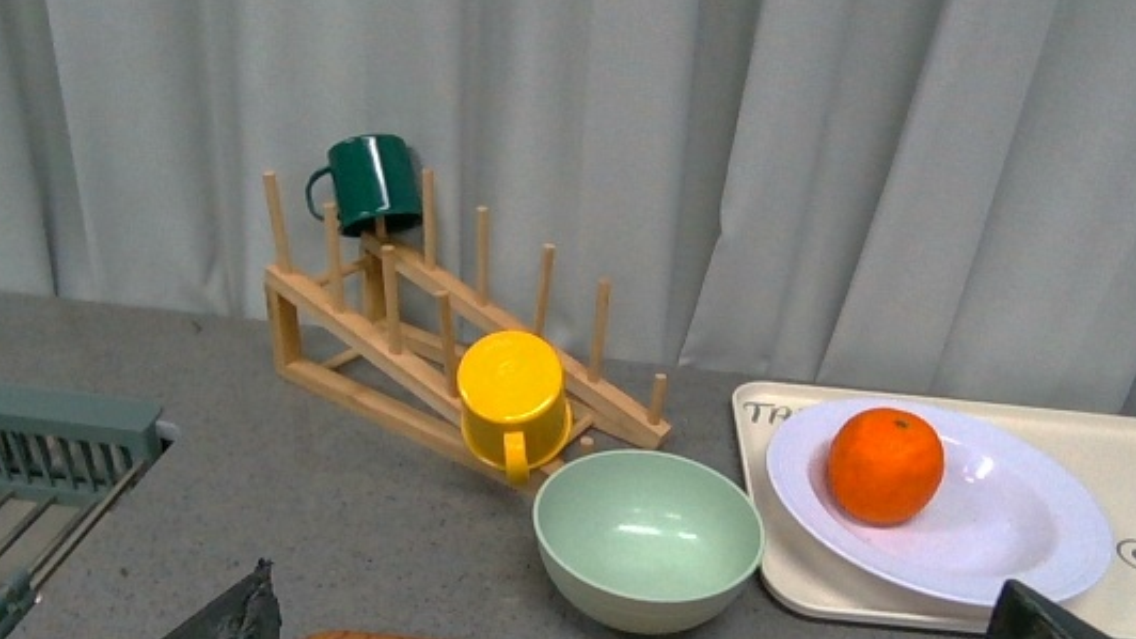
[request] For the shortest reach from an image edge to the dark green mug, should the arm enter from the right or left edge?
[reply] Left
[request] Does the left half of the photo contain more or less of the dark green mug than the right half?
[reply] More
